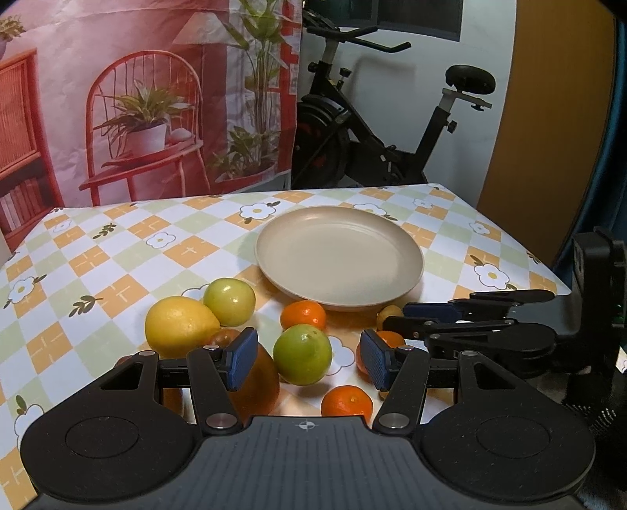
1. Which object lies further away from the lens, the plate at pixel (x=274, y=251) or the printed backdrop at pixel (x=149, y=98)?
the printed backdrop
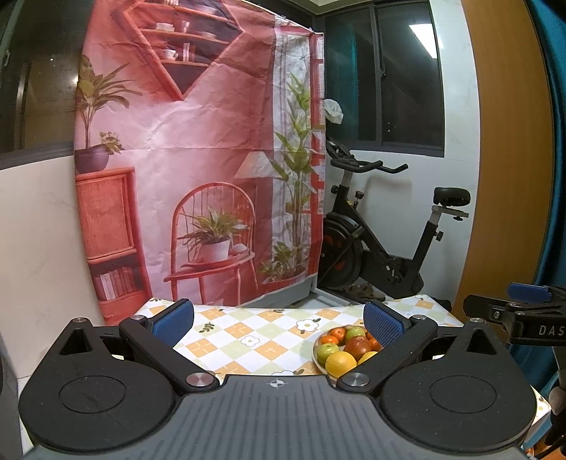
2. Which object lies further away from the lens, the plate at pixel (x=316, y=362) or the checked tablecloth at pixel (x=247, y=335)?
the checked tablecloth
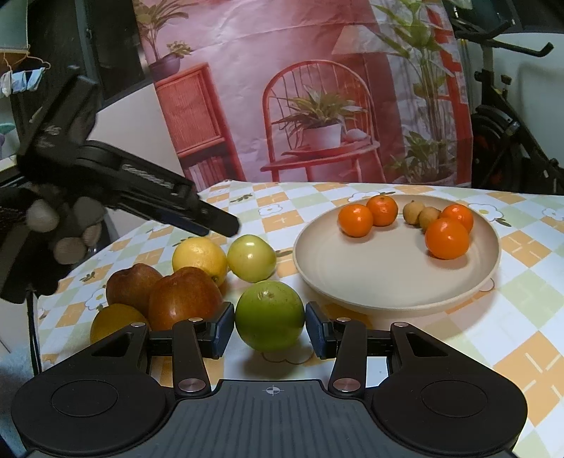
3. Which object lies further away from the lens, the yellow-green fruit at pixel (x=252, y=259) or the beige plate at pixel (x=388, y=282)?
the yellow-green fruit
